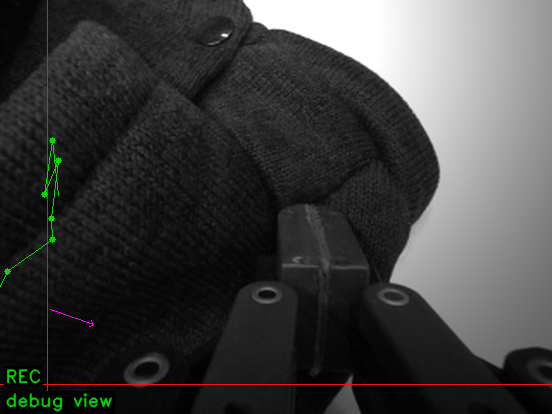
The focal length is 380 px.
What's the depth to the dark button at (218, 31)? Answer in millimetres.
roughly 149 millimeters

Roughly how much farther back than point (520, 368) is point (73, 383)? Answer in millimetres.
roughly 31 millimeters

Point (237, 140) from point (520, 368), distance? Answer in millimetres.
roughly 83 millimeters

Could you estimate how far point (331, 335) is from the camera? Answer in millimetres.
roughly 79 millimeters

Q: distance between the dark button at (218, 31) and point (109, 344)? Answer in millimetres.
roughly 120 millimeters

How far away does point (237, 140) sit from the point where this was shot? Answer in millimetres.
roughly 109 millimeters

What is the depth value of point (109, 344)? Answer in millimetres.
roughly 88 millimeters

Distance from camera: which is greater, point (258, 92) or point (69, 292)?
point (258, 92)

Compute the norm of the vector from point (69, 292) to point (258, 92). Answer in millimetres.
roughly 85 millimeters

